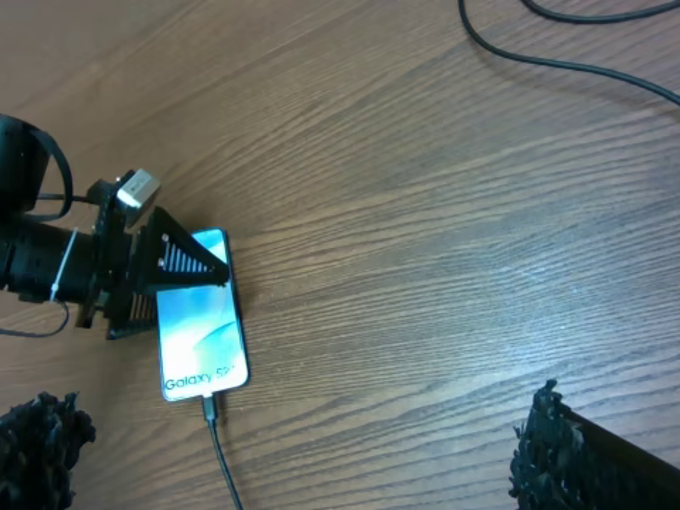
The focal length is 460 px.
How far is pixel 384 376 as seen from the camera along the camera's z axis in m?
0.354

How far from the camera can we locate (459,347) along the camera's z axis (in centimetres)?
34.0

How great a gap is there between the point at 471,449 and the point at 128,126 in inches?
21.36

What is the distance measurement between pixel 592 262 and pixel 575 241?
1.8 cm

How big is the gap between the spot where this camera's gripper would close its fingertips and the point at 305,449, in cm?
29.3

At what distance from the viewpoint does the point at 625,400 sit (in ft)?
0.962

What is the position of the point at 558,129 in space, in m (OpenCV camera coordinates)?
(0.163, -0.094, 0.357)

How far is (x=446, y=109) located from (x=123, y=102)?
0.444 m

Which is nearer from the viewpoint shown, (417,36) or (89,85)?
(417,36)

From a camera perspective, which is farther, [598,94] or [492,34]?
[492,34]

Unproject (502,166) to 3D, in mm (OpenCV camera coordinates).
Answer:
(125, -69, 366)

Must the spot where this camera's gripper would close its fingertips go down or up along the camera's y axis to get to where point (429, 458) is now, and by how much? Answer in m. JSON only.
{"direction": "down", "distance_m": 0.107}

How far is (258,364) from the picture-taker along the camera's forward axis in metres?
0.401

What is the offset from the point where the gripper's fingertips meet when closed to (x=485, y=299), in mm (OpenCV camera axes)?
(112, -2, 248)

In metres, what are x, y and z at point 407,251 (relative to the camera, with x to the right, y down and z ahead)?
(0.053, -0.003, 0.376)

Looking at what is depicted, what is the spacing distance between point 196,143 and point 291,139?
0.130 metres

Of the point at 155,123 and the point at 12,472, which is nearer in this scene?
the point at 12,472

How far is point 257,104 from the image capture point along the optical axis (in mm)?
496

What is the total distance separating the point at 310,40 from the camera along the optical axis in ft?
1.611

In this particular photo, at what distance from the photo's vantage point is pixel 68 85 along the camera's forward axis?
0.678 metres

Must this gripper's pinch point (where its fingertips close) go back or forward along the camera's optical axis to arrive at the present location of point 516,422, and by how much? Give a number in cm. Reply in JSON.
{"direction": "forward", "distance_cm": 21.7}

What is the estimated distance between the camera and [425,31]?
17.05 inches

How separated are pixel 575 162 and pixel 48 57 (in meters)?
0.718

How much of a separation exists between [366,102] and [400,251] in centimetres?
15.4

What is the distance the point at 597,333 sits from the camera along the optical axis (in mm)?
309

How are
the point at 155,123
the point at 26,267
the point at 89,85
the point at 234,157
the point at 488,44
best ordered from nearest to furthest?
the point at 26,267
the point at 488,44
the point at 234,157
the point at 155,123
the point at 89,85

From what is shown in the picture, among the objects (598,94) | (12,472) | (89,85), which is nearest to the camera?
(12,472)
